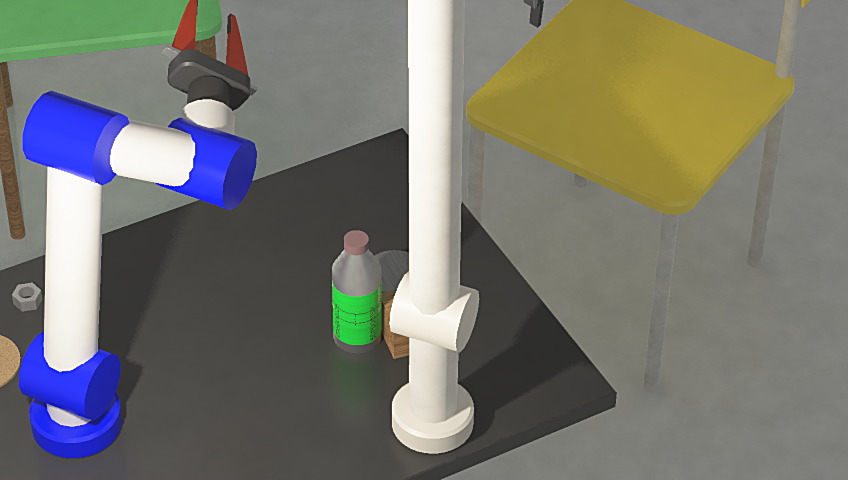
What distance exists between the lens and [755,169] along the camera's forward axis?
456.2 cm

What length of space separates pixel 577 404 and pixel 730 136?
1171mm

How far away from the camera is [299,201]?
313.3cm

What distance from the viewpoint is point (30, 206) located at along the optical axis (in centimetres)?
446.7

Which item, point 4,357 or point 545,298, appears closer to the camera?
point 4,357

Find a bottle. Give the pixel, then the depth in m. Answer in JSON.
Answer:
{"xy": [356, 296], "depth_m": 2.866}

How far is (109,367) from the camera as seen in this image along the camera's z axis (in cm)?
277.0

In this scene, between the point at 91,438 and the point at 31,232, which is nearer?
the point at 91,438

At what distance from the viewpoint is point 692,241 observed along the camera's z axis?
4.42 m

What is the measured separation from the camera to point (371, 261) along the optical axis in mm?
2856

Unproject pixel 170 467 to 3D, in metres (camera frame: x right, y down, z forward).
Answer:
(-0.302, 0.271, 2.801)

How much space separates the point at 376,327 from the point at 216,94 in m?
0.39

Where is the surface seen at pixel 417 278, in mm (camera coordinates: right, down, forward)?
(-7, 43, 2646)

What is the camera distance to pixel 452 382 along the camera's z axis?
277.4cm

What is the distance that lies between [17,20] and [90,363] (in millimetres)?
1531

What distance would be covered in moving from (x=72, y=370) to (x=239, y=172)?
1.032 feet

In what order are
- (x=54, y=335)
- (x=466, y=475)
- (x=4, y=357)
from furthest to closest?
1. (x=466, y=475)
2. (x=4, y=357)
3. (x=54, y=335)

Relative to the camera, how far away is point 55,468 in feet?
9.18
